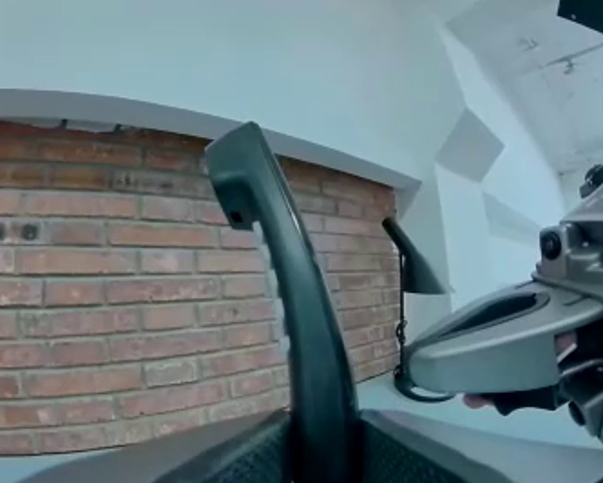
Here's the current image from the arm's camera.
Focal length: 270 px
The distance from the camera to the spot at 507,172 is 1592 millimeters.
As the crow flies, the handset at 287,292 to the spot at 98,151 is 627 millimeters.
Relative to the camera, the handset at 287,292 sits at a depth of 104 millimeters.
